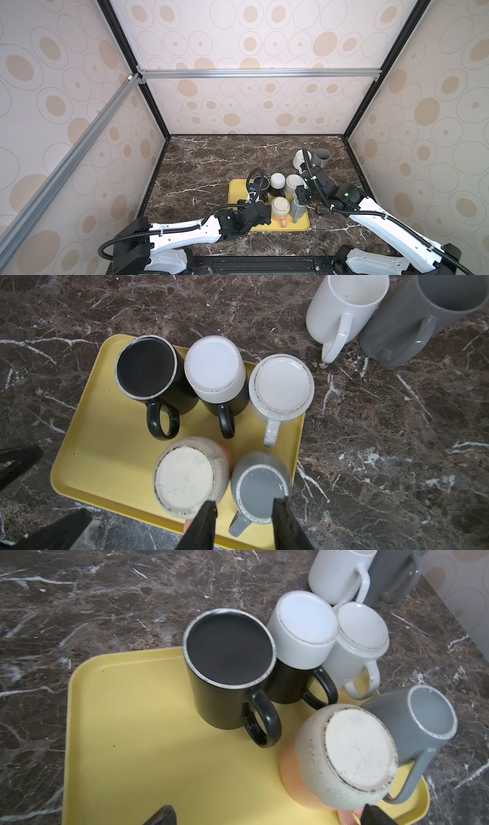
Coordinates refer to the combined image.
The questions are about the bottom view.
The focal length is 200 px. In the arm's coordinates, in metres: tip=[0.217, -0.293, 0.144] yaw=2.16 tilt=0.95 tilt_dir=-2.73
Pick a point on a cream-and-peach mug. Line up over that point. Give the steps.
Cream-and-peach mug: at (354, 748)
Spot straight below the gripper: (236, 817)
Error right in the image ≈ 0.084 m
Error up in the image ≈ 0.048 m
Image right, in the arm's axes = (cos(yaw), sin(yaw)) = (cos(2.16), sin(2.16)) = (-0.556, 0.831)
Image up, in the arm's axes = (-sin(yaw), cos(yaw)) = (-0.831, -0.556)
Move = error right · image right + error up · image up = 0.084 · (-0.556, 0.831) + 0.048 · (-0.831, -0.556) = (-0.087, 0.043) m
Goal = tip + move = (0.217, -0.293) + (-0.087, 0.043) = (0.130, -0.250) m
Length of the move = √((-0.087)² + 0.043²) = 0.097 m
Lined up already (within 0.02 m)? 0.097 ≥ 0.02, so no
